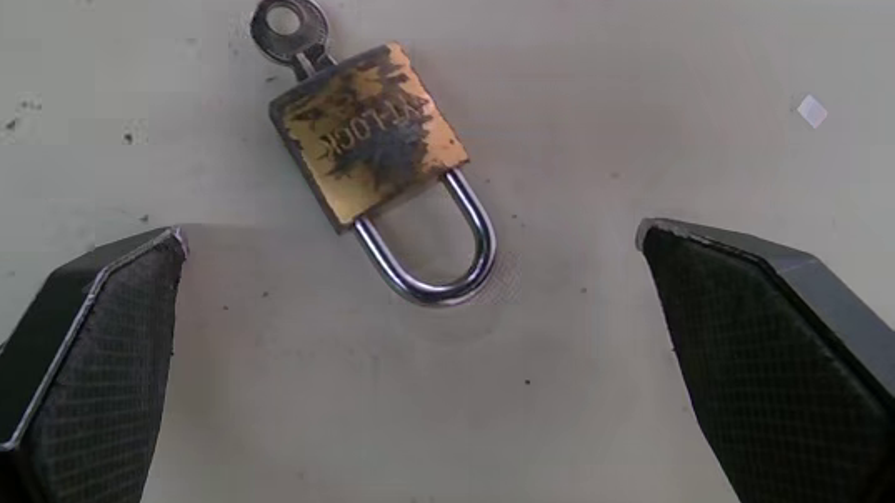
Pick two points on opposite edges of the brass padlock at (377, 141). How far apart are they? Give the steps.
Actual span: about 2.3 cm
Edges: (309, 181), (436, 107)
Span in pixels = sqrt((436 - 309)^2 + (181 - 107)^2) = 147 px
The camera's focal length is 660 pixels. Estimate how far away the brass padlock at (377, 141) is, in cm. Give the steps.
Distance from the camera = focal length * actual span / span in pixels = 660 * 2.3 / 147 = 10.3 cm
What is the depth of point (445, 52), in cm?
11.4
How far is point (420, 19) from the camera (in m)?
0.11
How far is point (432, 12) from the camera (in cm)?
11.5
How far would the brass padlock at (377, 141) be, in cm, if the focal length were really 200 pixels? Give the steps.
Distance from the camera = focal length * actual span / span in pixels = 200 * 2.3 / 147 = 3.1 cm
